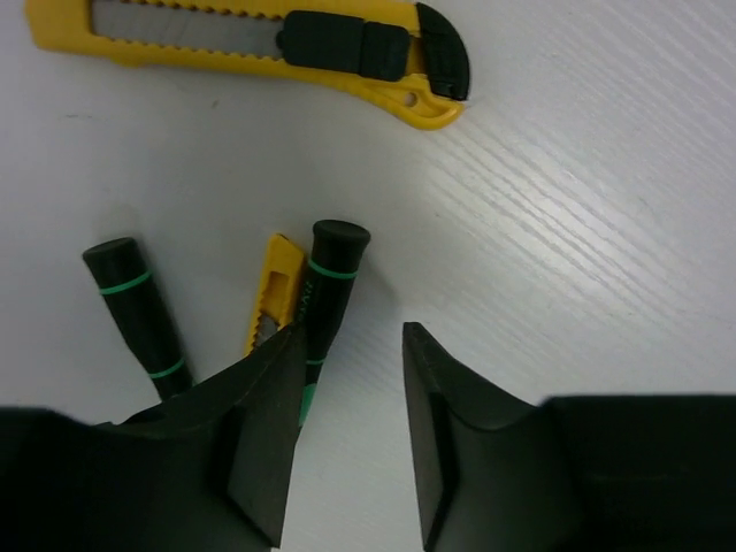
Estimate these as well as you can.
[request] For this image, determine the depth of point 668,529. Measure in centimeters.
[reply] 2.9cm from the camera.
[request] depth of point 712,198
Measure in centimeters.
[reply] About 14.4cm from the camera.
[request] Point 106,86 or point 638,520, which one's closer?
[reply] Point 638,520 is closest.
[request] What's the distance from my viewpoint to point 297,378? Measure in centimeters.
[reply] The depth is 12.8cm.
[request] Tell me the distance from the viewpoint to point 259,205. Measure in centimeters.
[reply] Depth: 14.9cm.
